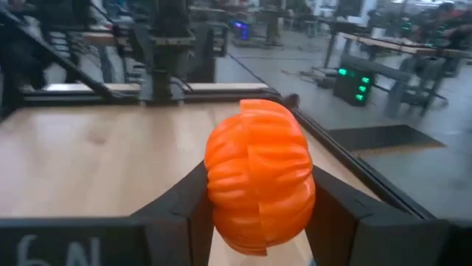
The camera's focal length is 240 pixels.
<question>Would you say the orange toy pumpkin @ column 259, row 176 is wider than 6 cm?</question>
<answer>Nope</answer>
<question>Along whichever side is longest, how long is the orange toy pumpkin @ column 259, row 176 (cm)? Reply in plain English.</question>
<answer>5.6 cm, roughly.</answer>
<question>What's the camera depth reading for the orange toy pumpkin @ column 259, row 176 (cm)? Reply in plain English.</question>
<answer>Close to 7.9 cm.</answer>
